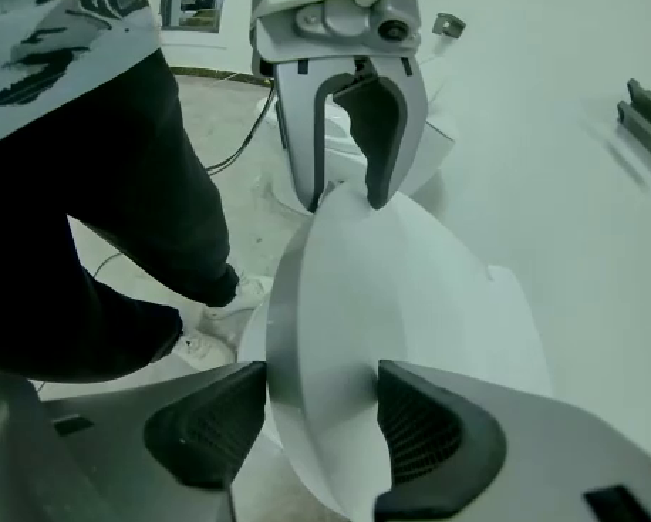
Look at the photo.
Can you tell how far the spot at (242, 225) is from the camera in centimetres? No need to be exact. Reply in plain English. Seen from the camera, the spot at (242, 225) lies at a depth of 93cm.
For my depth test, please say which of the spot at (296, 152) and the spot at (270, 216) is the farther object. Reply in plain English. Of the spot at (296, 152) and the spot at (270, 216), the one sitting further away is the spot at (270, 216).
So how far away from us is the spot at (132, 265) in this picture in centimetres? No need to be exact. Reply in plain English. The distance from the camera to the spot at (132, 265) is 66cm.
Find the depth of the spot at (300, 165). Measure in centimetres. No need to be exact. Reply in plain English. Looking through the camera, the spot at (300, 165) is about 12cm away.
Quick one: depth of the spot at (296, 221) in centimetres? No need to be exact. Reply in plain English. The depth of the spot at (296, 221) is 103cm.
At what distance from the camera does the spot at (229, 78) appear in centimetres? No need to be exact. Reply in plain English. Relative to the camera, the spot at (229, 78) sits at a depth of 168cm.
